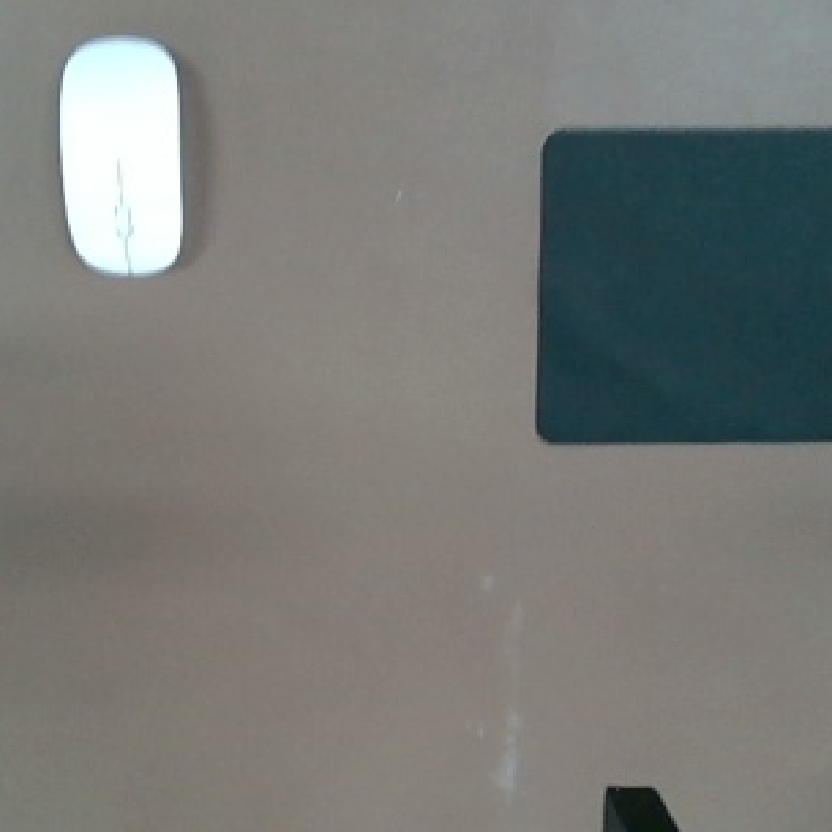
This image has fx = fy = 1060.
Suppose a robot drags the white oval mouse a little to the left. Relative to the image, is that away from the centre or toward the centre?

Away from the centre

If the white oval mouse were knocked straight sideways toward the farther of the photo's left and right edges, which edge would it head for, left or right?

Right

